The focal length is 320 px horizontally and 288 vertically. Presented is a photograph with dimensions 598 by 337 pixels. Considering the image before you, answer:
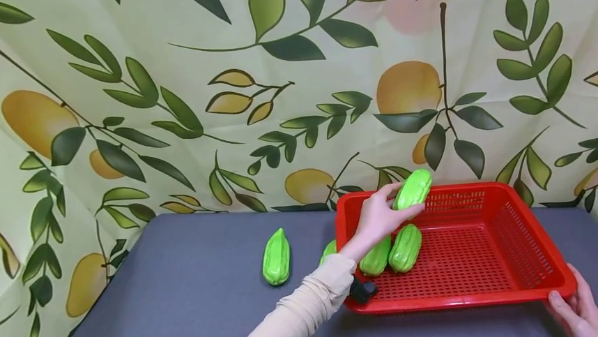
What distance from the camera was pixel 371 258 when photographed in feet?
1.859

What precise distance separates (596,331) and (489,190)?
1.025ft

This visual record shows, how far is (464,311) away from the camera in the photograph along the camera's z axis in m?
0.490

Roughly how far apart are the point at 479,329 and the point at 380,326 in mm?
162

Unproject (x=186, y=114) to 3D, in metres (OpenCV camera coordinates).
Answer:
(-0.185, -0.099, 0.586)

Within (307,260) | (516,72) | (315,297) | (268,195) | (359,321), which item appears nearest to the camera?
(315,297)

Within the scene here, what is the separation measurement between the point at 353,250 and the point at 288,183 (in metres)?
0.316

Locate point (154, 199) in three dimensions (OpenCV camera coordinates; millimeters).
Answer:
(-330, 80, 804)

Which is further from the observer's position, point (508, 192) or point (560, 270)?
point (508, 192)

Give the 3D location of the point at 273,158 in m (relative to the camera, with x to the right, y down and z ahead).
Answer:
(-0.048, -0.021, 0.658)

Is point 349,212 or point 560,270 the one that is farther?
point 349,212

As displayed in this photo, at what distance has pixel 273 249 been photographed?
0.631m

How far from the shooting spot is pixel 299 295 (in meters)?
0.383

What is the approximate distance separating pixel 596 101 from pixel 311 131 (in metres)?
0.476

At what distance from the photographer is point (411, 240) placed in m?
0.583

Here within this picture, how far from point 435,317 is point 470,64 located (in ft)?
1.492

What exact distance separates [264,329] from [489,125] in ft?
1.683

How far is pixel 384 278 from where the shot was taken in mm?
576

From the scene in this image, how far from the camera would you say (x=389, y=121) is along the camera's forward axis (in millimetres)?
545

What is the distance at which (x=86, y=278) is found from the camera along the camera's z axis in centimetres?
59.3

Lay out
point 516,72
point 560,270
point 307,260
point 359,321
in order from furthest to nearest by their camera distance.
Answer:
point 307,260, point 359,321, point 516,72, point 560,270

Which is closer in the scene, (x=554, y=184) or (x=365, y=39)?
(x=365, y=39)

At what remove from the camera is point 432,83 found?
47.8cm
